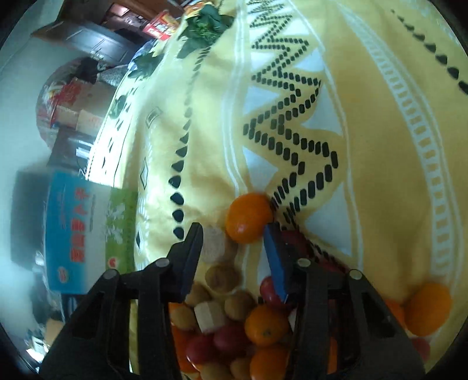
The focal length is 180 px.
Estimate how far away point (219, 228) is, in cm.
14.3
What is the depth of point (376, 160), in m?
0.083
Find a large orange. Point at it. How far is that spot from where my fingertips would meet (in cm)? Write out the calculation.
Where the fingertips would meet: pixel (232, 235), depth ≈ 12.9 cm
Large orange: pixel (249, 212), depth ≈ 12.1 cm
Ahead = object depth − fingertip depth = 12.1 − 12.9 = -0.8 cm
Right of the fingertips ≈ 1.1 cm
Down from the fingertips ≈ -1.8 cm
Distance = √(ahead² + right² + down²) = √((-0.8)² + 1.1² + (-1.8)²) = 2.3 cm
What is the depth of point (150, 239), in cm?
20.3
